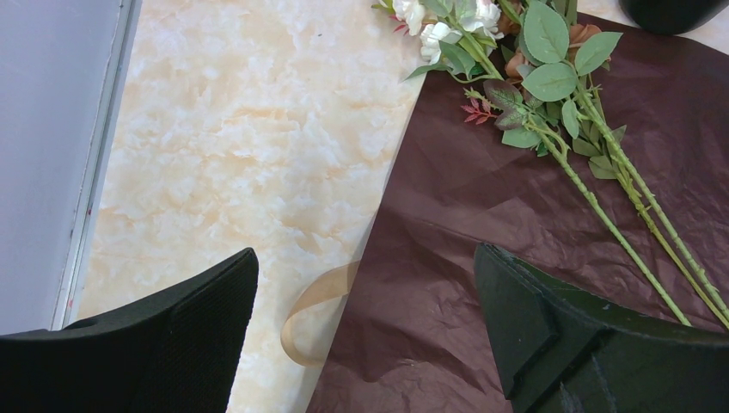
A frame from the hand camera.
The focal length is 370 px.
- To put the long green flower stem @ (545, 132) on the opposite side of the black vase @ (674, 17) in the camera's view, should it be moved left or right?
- right
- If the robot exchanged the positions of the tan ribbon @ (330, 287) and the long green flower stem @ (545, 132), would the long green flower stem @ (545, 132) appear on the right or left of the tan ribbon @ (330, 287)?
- left
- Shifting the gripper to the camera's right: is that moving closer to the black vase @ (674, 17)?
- yes
